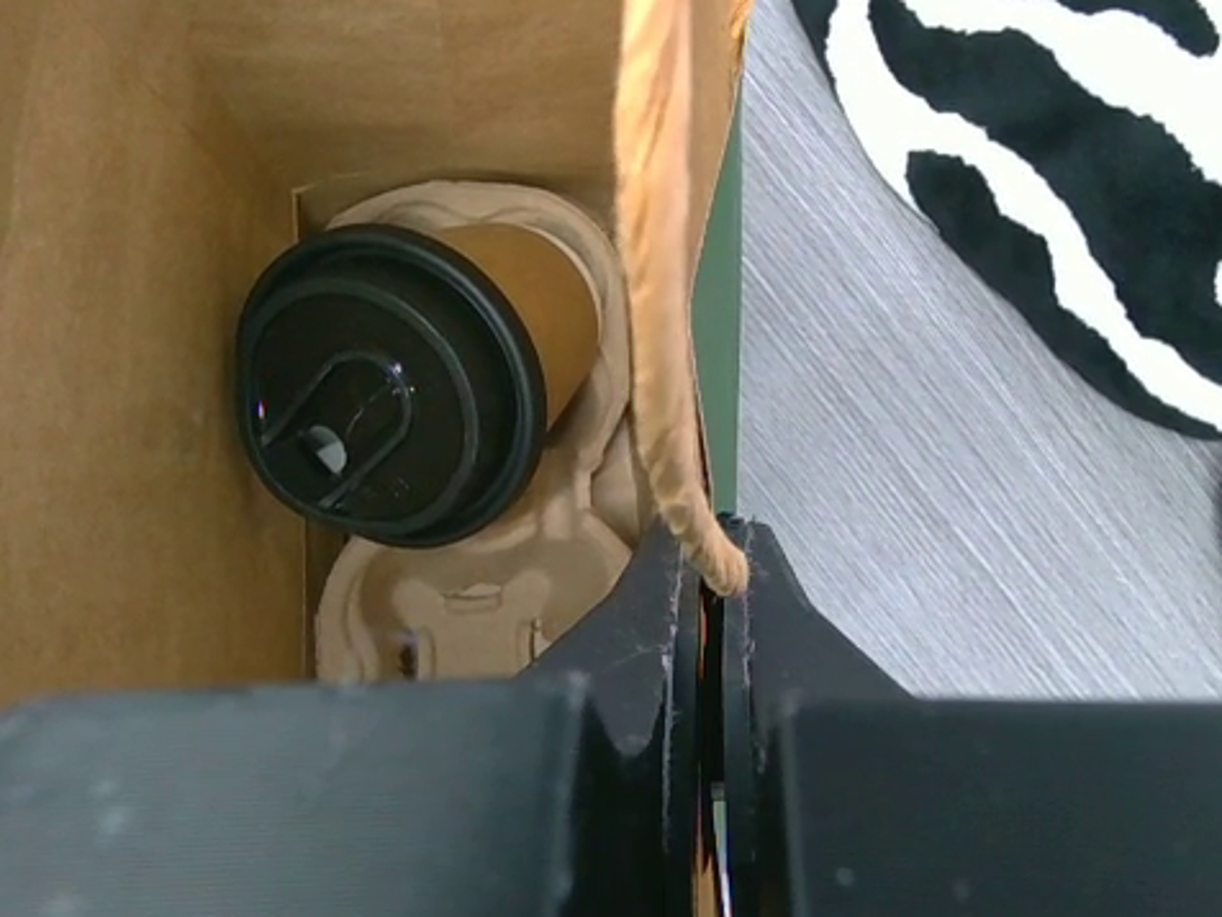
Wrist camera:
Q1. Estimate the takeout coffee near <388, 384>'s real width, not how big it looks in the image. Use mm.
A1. 67

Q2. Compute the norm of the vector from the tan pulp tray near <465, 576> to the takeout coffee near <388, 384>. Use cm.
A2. 6.2

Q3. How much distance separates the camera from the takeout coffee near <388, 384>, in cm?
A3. 19.2

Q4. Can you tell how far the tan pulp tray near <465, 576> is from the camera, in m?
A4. 0.236

